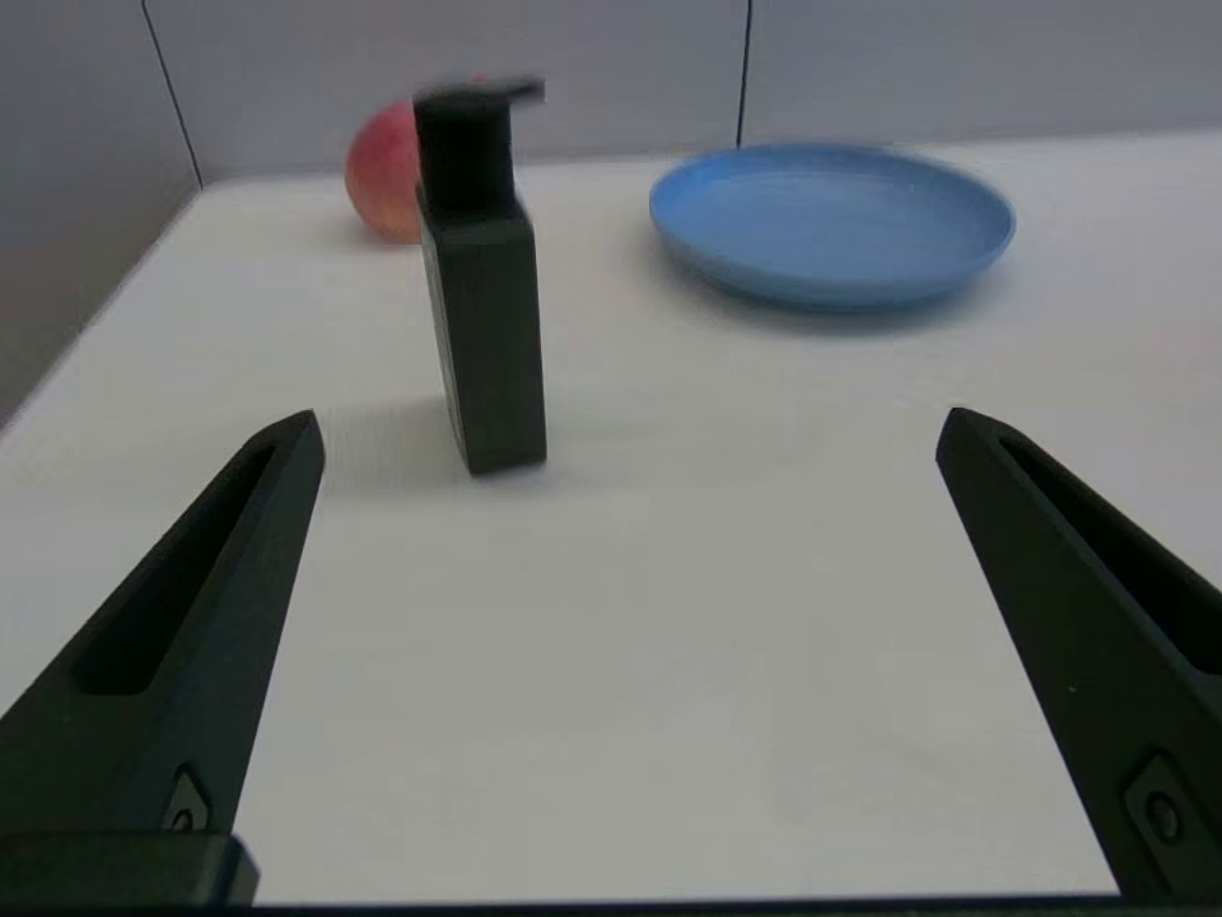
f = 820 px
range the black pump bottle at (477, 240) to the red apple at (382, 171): 24.0 centimetres
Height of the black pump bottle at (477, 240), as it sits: 13.6 centimetres
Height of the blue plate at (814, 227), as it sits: 2.7 centimetres
